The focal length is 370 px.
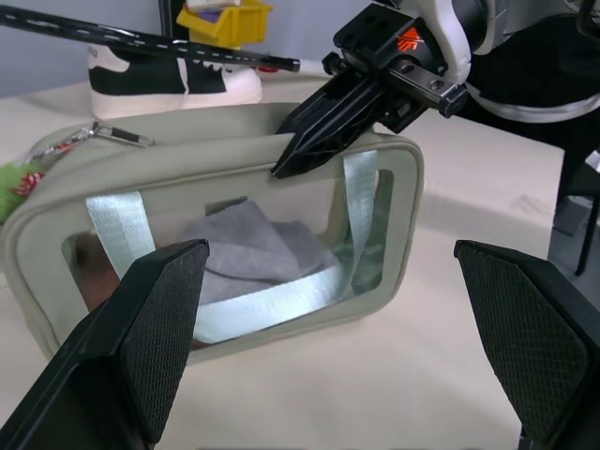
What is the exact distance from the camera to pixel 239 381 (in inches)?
9.98

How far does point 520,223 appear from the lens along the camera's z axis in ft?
1.513

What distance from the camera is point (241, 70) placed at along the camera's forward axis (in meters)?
0.599

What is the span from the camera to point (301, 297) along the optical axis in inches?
10.10

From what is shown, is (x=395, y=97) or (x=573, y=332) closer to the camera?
(x=573, y=332)

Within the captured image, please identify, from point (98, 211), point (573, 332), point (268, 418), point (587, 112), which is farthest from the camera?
point (587, 112)

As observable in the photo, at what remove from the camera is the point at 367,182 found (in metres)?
0.226

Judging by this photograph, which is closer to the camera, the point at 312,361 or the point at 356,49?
the point at 356,49

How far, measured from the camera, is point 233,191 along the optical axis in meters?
0.200

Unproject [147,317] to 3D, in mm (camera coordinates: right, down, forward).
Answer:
(-27, 16, 67)

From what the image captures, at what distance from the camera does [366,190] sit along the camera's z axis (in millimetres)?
229

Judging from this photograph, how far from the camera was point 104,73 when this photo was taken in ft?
1.644

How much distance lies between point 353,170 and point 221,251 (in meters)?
0.107

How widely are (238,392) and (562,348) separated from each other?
222 mm

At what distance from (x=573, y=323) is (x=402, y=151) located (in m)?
0.179

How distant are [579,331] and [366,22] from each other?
18.2 centimetres

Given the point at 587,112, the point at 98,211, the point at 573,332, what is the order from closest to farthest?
the point at 573,332 → the point at 98,211 → the point at 587,112

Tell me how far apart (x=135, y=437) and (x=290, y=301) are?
19.1 centimetres

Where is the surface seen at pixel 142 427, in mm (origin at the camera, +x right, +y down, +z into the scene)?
(-27, 35, 64)

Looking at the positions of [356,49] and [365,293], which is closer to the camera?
[356,49]

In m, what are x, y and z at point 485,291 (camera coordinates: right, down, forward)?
(0.044, 0.015, 0.088)

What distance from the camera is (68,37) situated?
0.406 metres

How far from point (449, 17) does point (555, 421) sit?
0.183 meters
